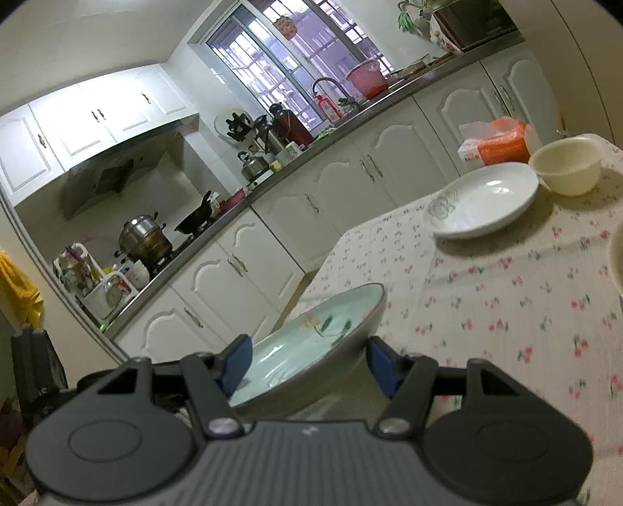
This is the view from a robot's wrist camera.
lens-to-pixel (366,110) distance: 45.9 inches.
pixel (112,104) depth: 48.8 inches.
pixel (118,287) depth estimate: 38.2 inches.
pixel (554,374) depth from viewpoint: 5.0 inches.
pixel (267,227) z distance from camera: 68.7 inches.
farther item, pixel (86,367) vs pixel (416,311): Pixel (86,367).
